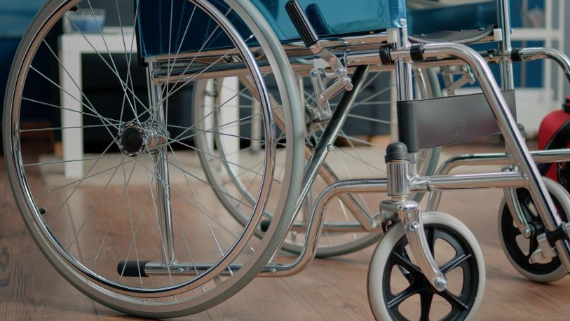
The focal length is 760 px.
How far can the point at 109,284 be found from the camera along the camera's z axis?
1.19 m

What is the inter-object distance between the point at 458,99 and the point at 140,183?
6.03 ft

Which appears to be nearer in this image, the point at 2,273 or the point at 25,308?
the point at 25,308

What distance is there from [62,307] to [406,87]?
0.69 meters

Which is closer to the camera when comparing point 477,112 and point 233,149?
point 477,112

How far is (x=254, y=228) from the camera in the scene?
3.39ft

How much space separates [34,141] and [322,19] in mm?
3258

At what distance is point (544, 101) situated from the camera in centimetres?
376

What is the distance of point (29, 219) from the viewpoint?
1270 millimetres

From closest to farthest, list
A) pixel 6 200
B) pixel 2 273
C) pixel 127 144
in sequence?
pixel 127 144, pixel 2 273, pixel 6 200

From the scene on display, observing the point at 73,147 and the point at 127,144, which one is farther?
the point at 73,147

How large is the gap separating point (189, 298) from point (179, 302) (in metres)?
0.05

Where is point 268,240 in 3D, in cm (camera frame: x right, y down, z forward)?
(-2, 11, 104)

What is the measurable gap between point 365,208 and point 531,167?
0.58 m

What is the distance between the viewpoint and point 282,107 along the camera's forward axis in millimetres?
1039

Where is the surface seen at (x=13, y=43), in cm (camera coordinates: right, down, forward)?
(-152, -66, 429)

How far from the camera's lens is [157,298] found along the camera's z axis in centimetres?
127

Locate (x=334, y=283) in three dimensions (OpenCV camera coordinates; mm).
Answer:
(93, 230, 1424)

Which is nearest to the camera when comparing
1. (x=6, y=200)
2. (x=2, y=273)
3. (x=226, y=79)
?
(x=2, y=273)

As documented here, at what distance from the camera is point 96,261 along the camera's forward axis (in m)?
1.61

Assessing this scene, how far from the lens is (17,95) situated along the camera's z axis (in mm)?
1249

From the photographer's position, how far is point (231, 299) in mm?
1332

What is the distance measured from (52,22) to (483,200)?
147 centimetres
